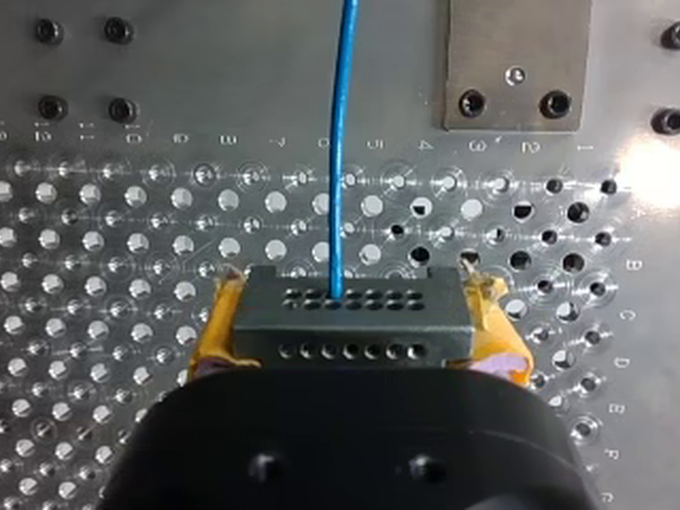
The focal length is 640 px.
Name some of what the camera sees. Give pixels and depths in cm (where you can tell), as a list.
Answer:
- connector [349,311]: 11.5 cm
- blue cable [338,160]

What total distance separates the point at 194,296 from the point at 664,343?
0.203m

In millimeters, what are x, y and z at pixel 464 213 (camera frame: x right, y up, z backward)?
(50, 17, -258)

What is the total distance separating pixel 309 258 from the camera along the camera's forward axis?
10.64 inches

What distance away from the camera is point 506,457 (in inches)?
2.89

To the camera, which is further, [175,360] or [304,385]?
[175,360]

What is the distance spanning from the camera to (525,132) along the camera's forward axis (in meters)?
0.248

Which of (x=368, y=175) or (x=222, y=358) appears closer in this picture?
(x=222, y=358)

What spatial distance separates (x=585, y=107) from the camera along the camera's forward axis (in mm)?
245

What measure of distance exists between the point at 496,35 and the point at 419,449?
0.678 ft

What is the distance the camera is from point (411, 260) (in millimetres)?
266

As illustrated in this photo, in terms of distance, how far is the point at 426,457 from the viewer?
0.242 feet

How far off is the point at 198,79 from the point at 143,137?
34 millimetres

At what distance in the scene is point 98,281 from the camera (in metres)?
0.285

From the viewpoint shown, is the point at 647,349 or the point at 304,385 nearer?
the point at 304,385

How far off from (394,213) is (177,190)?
0.092 metres

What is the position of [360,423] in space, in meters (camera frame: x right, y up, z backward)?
(0.003, -0.021, -0.079)

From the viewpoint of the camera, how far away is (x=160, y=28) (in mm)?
261
